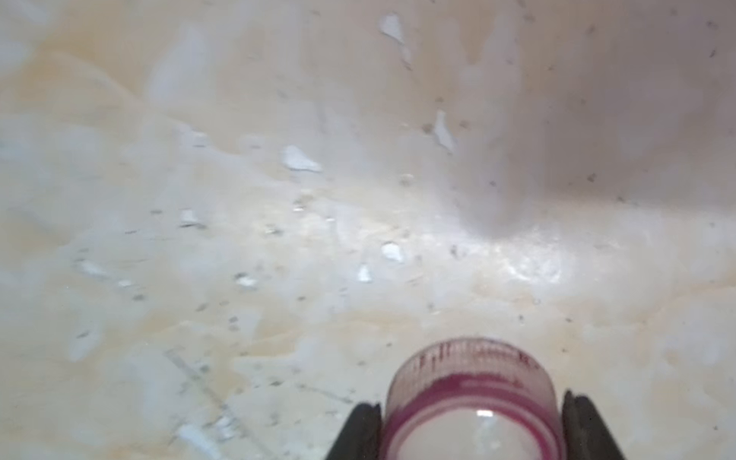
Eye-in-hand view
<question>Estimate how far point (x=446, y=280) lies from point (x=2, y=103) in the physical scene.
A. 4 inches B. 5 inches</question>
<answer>B. 5 inches</answer>
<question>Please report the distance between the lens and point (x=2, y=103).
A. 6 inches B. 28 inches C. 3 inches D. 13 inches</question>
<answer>A. 6 inches</answer>
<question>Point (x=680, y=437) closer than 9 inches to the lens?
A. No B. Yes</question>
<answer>B. Yes</answer>
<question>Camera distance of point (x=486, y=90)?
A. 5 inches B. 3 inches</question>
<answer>A. 5 inches</answer>
